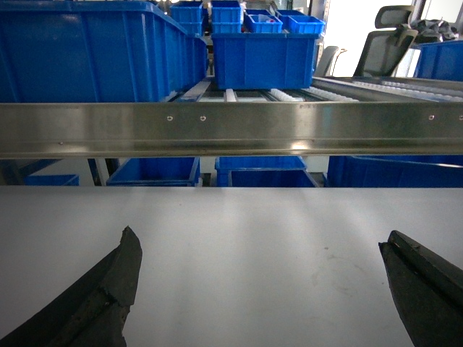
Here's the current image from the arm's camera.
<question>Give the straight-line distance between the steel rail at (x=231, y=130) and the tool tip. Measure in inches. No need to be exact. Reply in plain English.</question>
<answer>Straight-line range from the fingertips to the steel rail at (x=231, y=130): 17 inches.</answer>
